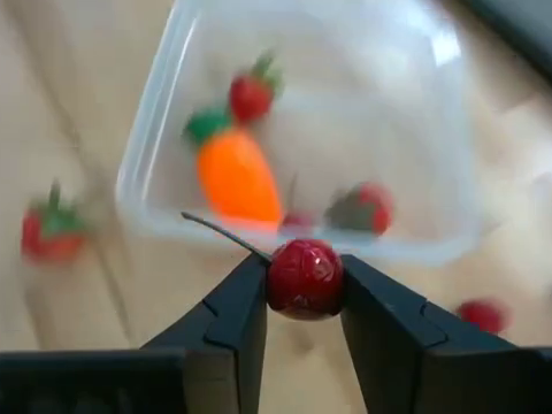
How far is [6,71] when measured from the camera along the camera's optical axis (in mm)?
282

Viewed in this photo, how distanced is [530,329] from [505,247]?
0.052 meters

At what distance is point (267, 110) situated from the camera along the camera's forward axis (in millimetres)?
259

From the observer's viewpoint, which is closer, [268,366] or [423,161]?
[268,366]

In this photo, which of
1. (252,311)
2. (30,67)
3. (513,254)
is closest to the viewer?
(252,311)

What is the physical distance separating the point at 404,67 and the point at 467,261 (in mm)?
175

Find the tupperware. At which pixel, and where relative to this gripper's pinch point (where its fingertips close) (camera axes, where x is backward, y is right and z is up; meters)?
[450, 161], offset (-0.165, 0.117, 0.052)

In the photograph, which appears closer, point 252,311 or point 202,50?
point 252,311

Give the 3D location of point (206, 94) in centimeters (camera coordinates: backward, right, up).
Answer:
(-28.4, -5.3, 8.5)

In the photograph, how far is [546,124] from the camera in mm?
297

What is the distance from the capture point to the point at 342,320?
0.101 meters

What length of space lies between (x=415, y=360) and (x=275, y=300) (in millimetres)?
39

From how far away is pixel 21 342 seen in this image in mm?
205

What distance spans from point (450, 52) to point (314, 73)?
0.424ft

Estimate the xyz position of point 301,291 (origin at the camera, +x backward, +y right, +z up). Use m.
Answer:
(-0.090, 0.006, -0.020)

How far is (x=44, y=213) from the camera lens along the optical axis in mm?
206

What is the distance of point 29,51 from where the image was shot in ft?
0.958

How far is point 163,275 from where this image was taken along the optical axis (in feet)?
0.744
